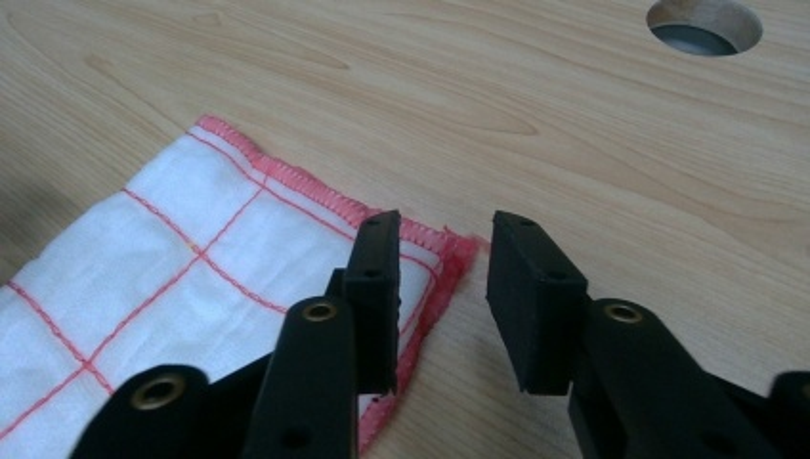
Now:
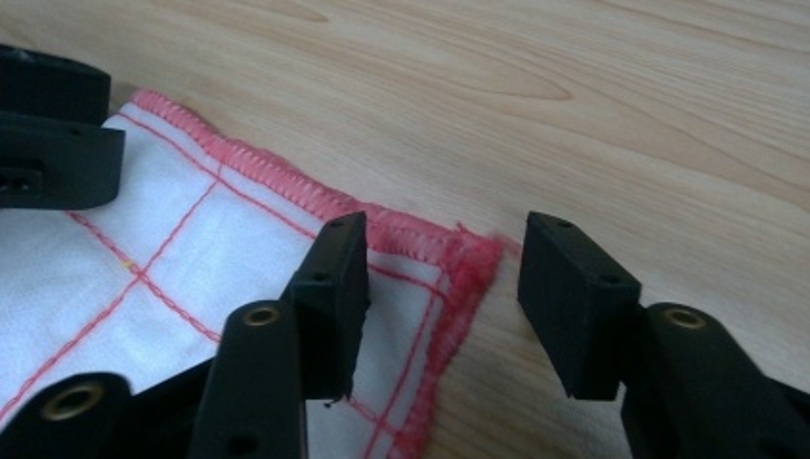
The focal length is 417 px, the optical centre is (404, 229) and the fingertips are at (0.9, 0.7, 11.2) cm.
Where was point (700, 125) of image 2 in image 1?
[634, 156]
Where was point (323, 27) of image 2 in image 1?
[346, 73]
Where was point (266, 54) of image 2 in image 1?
[300, 93]
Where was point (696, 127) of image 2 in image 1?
[631, 158]
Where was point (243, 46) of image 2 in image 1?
[282, 86]
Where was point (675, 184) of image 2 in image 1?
[612, 200]
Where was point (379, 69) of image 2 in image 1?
[388, 107]
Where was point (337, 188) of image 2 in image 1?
[351, 196]
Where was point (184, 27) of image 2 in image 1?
[235, 70]
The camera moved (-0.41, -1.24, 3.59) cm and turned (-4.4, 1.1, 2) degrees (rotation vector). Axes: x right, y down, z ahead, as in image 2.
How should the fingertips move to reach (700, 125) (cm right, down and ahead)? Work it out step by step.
Same point in image 1: (634, 156)
Lens distortion: small
Without the rotation = (634, 156) rotated by (4.4, -1.1, -2) degrees = (624, 115)
Shift in x = 624 - 700 = -76 px
Pixels from centre = 624 - 404 = 220 px
Depth = (focal length × move right - pixels from centre × move ahead) / shift = (417 × (-0.41) - 220 × 3.59) / (-76) = (-170.97 - 789.8) / (-76) = -960.77 / (-76) = 12.6 cm
Right of the camera = (x - centre x) × depth / focal length = (700 - 404) × 12.6 / 417 = 8.9 cm
Down from the camera = (y - centre y) × depth / focal length = (125 - 229) × 12.6 / 417 = -3.1 cm
From the fingertips = (right, down, depth) - fingertips = (8.9, -3.1, 12.6) - (0.9, 0.7, 11.2) = (8.0, -3.8, 1.4) cm
Between the fingers? no
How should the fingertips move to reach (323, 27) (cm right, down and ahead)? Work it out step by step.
Same point in image 1: (346, 73)
Lens distortion: small
Without the rotation = (346, 73) rotated by (4.4, -1.1, -2) degrees = (330, 37)
Shift in y = 37 - 27 = 10 px
Pixels from centre = 37 - 229 = -192 px
Depth = (focal length × move down - pixels from centre × move ahead) / shift = (417 × (-1.24) - (-192) × 3.59) / 10 = (-517.08 - (-689.28)) / 10 = 172.2 / 10 = 17.2 cm
Right of the camera = (x - centre x) × depth / focal length = (323 - 404) × 17.2 / 417 = -3.3 cm
Down from the camera = (y - centre y) × depth / focal length = (27 - 229) × 17.2 / 417 = -8.3 cm
From the fingertips = (right, down, depth) - fingertips = (-3.3, -8.3, 17.2) - (0.9, 0.7, 11.2) = (-4.2, -9.0, 6.0) cm
Between the fingers? no
